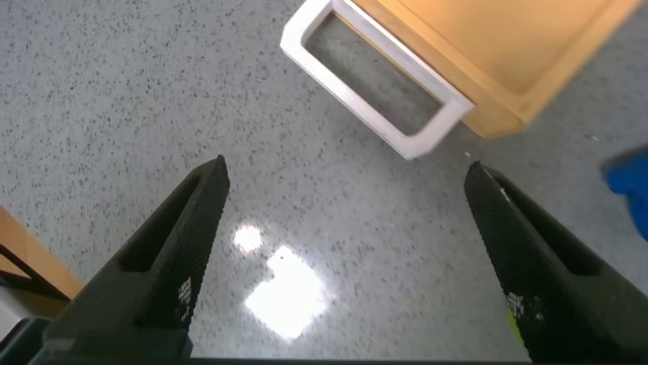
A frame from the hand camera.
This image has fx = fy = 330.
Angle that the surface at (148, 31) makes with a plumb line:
90°
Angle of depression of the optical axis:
84°
